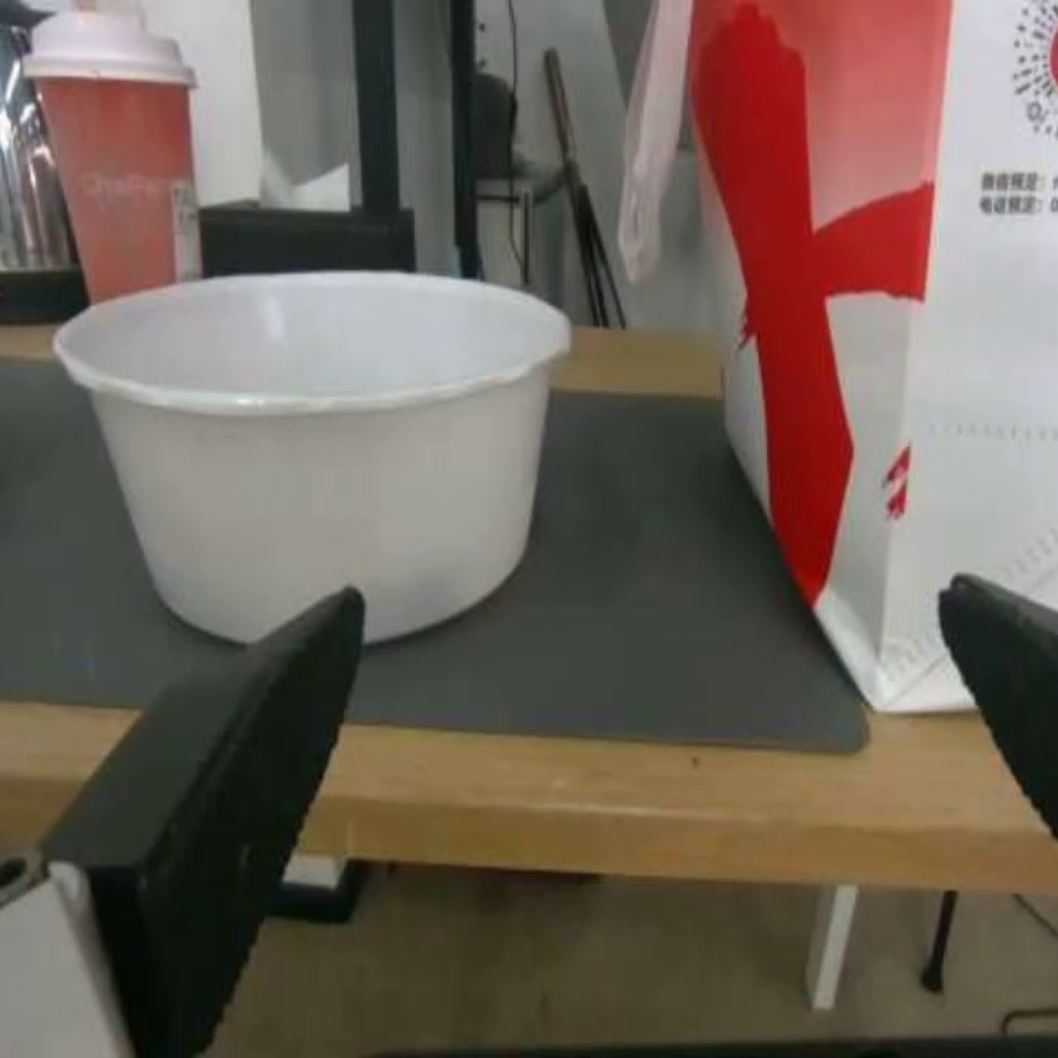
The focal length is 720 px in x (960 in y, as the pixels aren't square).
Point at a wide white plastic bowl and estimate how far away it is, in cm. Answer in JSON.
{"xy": [312, 443], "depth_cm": 26.3}
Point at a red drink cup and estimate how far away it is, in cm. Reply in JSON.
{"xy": [118, 155], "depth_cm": 42.2}
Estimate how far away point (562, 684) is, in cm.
30.1
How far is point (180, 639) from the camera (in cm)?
30.9
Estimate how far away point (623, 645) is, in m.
0.325
